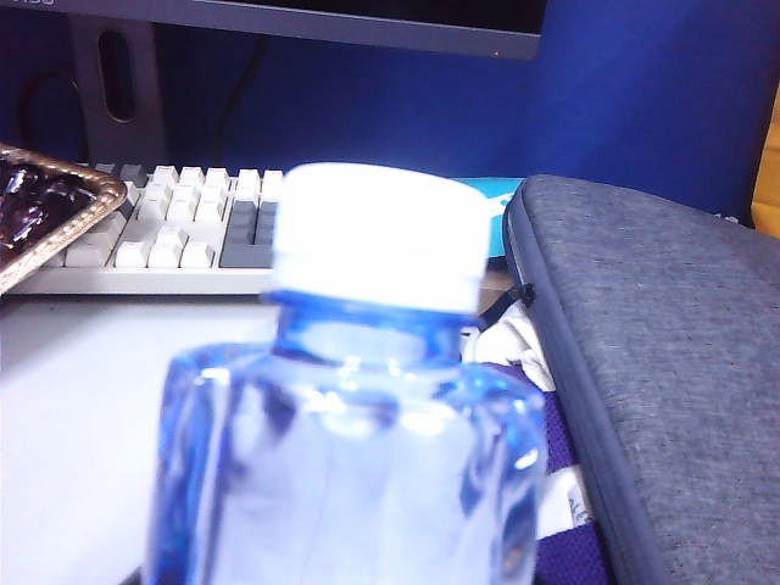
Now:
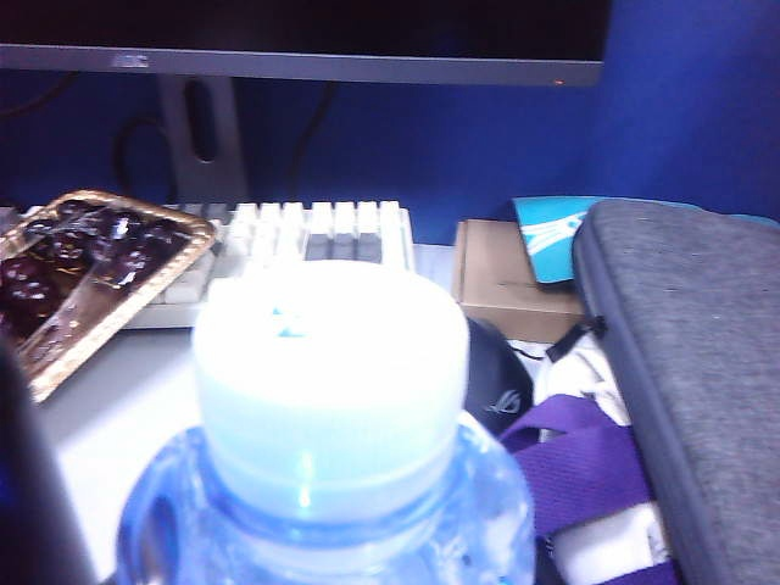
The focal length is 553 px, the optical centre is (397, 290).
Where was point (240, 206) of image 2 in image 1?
[158, 169]
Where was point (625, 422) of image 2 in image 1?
[550, 388]
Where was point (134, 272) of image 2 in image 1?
[29, 228]
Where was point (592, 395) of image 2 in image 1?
[519, 363]
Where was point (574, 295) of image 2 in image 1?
[504, 273]
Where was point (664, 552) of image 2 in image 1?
[585, 515]
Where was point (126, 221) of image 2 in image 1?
[22, 173]
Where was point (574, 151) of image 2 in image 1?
[509, 133]
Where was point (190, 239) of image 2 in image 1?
[97, 197]
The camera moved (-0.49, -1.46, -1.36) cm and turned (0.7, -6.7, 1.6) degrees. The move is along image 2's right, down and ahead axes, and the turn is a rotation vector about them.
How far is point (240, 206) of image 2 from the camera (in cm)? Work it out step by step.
Same point in image 1: (158, 169)
Lens distortion: small
Corrected for the turn = (158, 169) rotated by (-0.7, 6.7, -1.6) degrees = (229, 187)
Shift in y = 187 − 206 = -19 px
Pixels from centre = 187 − 290 = -103 px
Depth = (focal length × move down − pixels from centre × move ahead) ÷ shift = (553 × (-1.46) − (-103) × (-1.36)) ÷ (-19) = (-807.38 − 140.08) ÷ (-19) = -947.46 ÷ (-19) = 49.9 cm
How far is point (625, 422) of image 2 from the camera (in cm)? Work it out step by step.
Same point in image 1: (550, 388)
Lens distortion: small
Corrected for the turn = (550, 388) rotated by (-0.7, 6.7, -1.6) degrees = (626, 394)
Shift in y = 394 − 422 = -28 px
Pixels from centre = 394 − 290 = 104 px
Depth = (focal length × move down − pixels from centre × move ahead) ÷ shift = (553 × (-1.46) − 104 × (-1.36)) ÷ (-28) = (-807.38 − (-141.44)) ÷ (-28) = -665.94 ÷ (-28) = 23.8 cm
